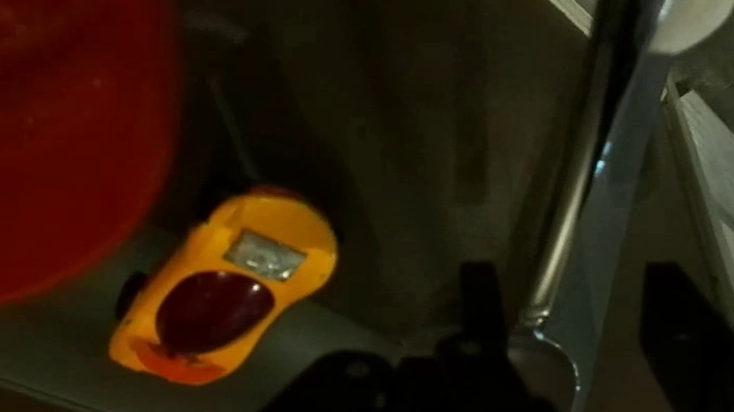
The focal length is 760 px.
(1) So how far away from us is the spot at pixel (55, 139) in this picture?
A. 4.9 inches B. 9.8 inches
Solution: A.
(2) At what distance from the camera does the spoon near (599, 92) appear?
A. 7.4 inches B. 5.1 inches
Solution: B.
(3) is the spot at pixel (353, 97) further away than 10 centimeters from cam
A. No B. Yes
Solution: B.
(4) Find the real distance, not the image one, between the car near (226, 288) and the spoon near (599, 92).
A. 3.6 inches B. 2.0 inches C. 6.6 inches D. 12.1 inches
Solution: A.
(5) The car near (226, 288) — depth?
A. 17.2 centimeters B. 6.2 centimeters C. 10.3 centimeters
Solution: A.
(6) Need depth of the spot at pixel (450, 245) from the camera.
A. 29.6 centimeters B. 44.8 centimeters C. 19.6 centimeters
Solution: C.
